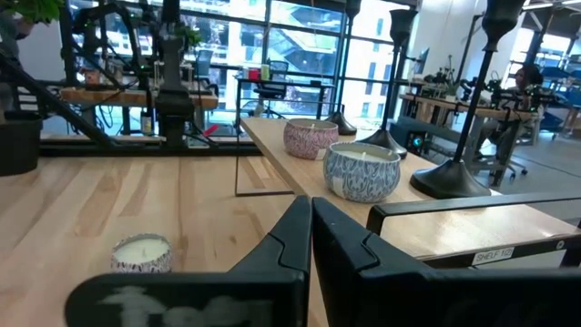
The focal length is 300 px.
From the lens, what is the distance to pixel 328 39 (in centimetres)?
447.2

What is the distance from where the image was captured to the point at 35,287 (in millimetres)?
299

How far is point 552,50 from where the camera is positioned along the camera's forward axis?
4224 millimetres

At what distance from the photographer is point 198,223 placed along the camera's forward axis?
44.9 centimetres

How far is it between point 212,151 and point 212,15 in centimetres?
392.2

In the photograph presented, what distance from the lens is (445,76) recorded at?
11.595 ft

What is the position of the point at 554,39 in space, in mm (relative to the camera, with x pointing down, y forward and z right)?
(-1758, 4190, 3746)

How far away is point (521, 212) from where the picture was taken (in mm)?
249

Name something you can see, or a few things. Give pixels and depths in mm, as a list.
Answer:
- white sticker (503, 256): 201 mm

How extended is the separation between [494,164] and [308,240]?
3903 millimetres

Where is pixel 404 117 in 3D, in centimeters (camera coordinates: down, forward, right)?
(-55.1, 358.6, 138.3)

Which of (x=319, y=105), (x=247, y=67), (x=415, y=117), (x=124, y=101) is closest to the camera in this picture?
(x=124, y=101)

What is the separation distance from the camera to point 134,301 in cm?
3.4

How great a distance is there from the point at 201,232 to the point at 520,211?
373 millimetres

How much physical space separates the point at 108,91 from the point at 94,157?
110.6 cm

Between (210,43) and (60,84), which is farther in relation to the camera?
(210,43)

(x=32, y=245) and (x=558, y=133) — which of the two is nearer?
(x=32, y=245)

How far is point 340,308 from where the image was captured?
2.91 inches
